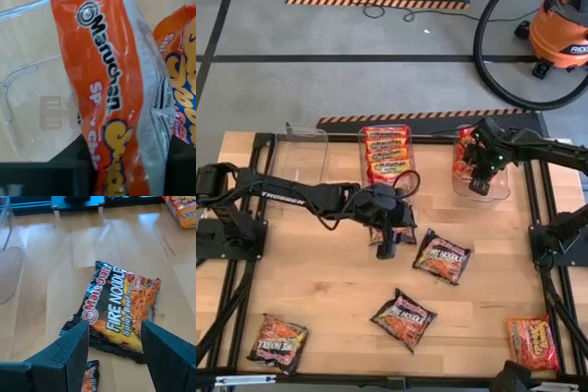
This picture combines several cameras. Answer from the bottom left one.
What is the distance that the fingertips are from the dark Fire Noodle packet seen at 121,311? About 134 mm.
